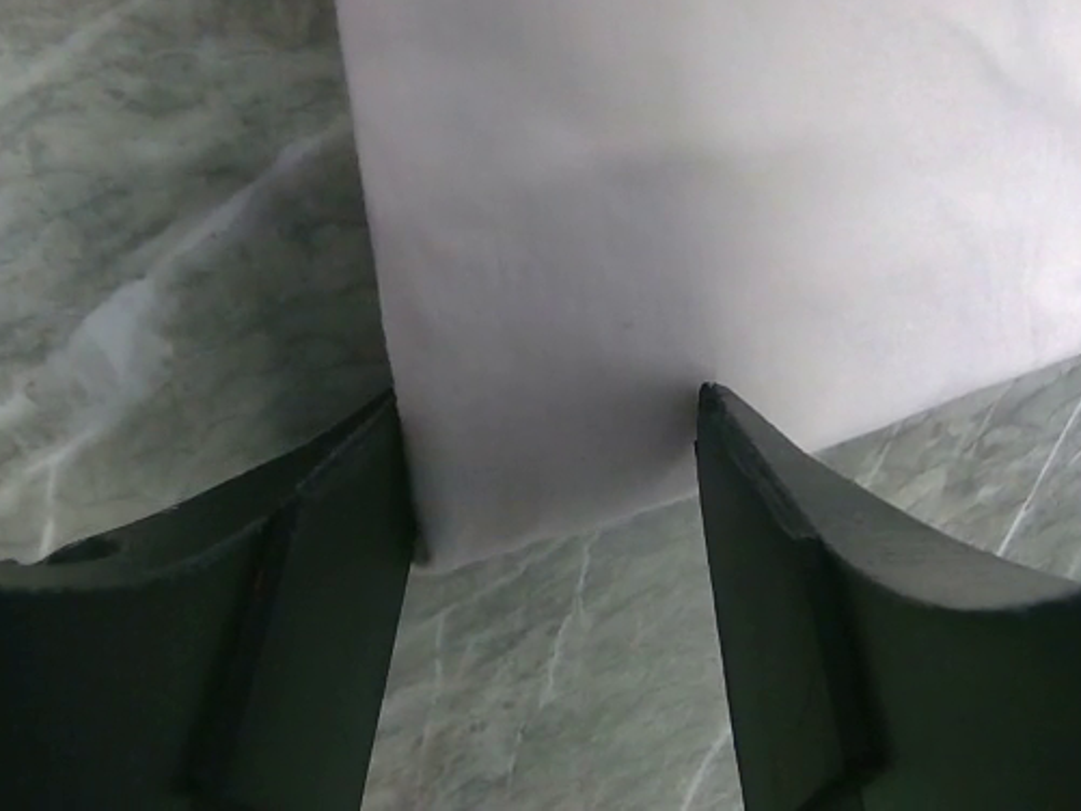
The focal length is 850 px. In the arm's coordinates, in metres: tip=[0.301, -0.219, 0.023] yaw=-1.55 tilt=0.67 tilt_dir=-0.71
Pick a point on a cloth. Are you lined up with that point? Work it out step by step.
Cloth: pixel (851, 100)
Going straight down, the gripper lands at: (544, 383)
Offset right in the picture: about 0.063 m
Offset up in the picture: about 0.048 m
Picture right, in the arm's axes = (cos(yaw), sin(yaw)) = (cos(-1.55), sin(-1.55)) = (0.021, -1.000)
Picture up, in the arm's axes = (-sin(yaw), cos(yaw)) = (1.000, 0.021)
Move = offset right * picture right + offset up * picture up = 0.063 * (0.021, -1.000) + 0.048 * (1.000, 0.021) = (0.049, -0.062) m
New position = tip + move = (0.301, -0.219) + (0.049, -0.062) = (0.350, -0.281) m
Distance to move = sqrt(0.049^2 + (-0.062)^2) = 0.079 m
Lined up (within 0.02 m)? 0.079 >= 0.02, so no
